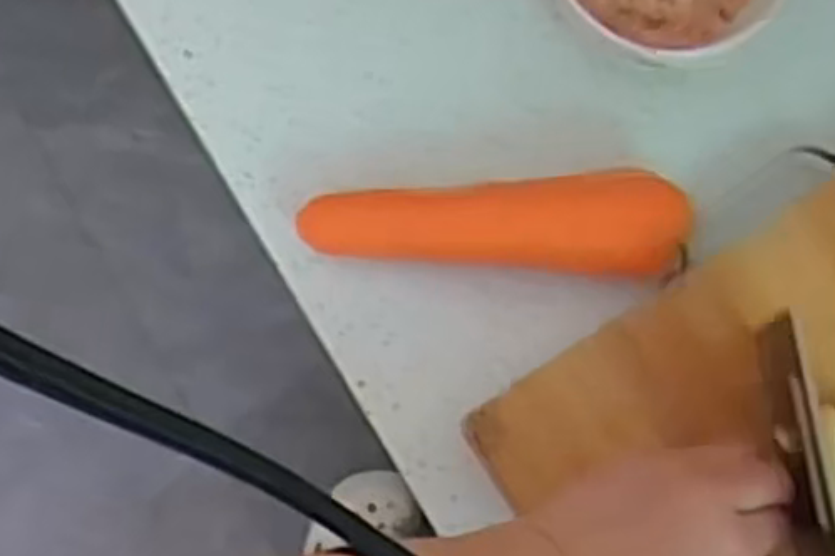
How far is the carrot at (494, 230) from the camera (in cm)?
52.1
